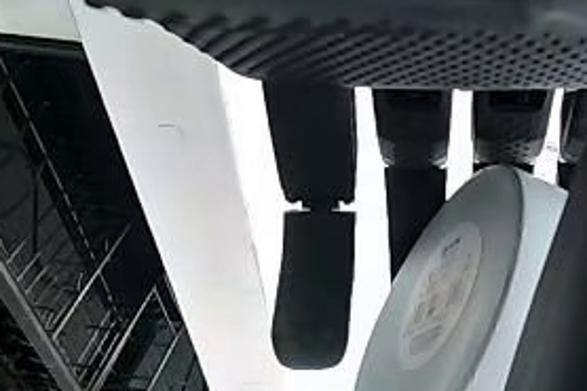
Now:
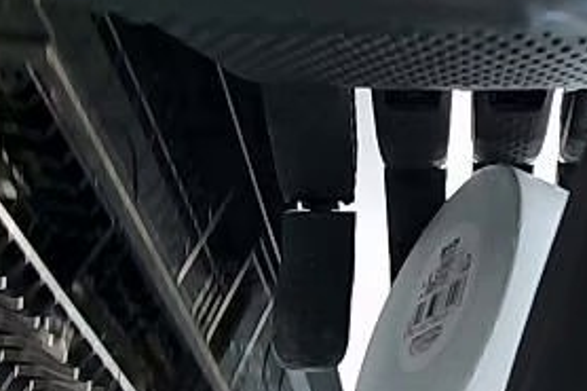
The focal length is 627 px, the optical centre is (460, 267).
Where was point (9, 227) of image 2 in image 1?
out of view
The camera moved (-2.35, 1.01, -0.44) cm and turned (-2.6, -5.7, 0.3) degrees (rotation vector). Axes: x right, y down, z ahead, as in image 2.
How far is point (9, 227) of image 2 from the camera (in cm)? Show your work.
In image 1: out of view, so can't triangulate
Depth by eye ≈ 37.9 cm
